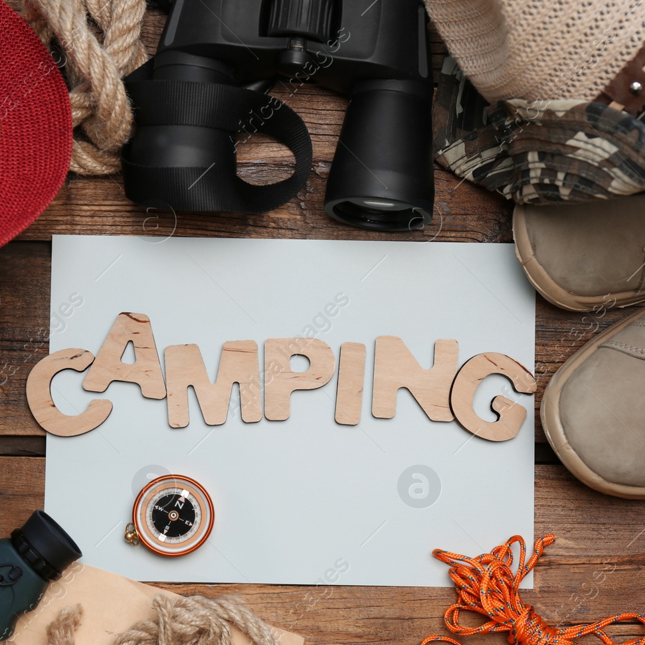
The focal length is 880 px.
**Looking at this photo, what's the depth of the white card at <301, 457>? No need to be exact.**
541 mm

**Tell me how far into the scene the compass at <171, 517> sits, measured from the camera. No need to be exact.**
529 mm

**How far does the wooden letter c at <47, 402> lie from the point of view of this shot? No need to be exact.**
535 mm

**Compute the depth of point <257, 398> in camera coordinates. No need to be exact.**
540 mm

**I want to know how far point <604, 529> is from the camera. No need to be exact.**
550 mm

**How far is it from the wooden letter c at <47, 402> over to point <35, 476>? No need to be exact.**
46 mm

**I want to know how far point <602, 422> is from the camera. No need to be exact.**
528 mm

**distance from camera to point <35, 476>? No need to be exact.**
538 mm

